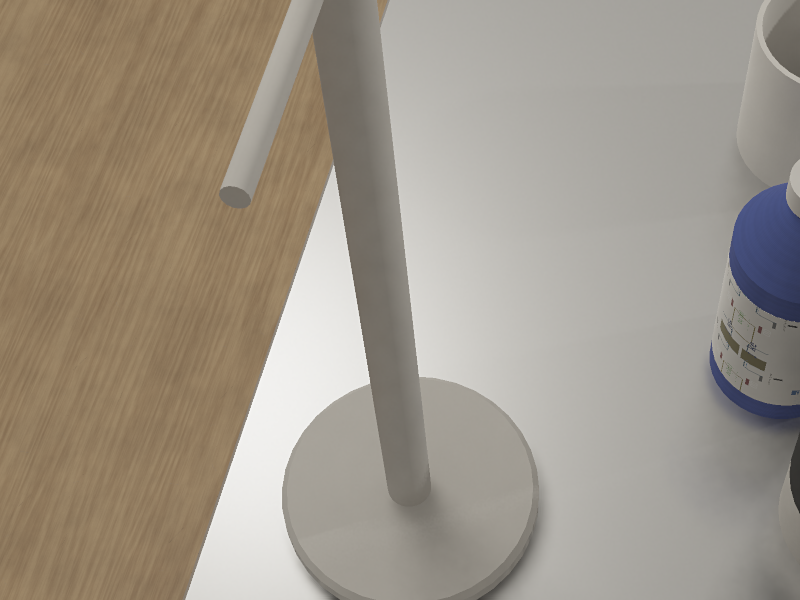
Tell me the distance from the camera to pixel 618,189. Measure in mm.
about 912 millimetres
Next, the distance between pixel 790,19 and pixel 348,399. Measure in mm.
about 321 millimetres
Of pixel 709,306 and pixel 108,76, which has the smaller depth?
pixel 709,306
